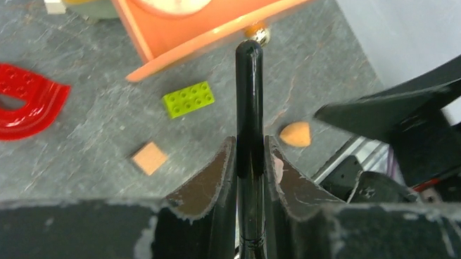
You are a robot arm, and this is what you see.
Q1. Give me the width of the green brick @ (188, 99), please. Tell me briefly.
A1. Best guess: 32 millimetres.

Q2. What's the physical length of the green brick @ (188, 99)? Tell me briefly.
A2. Approximately 64 millimetres.

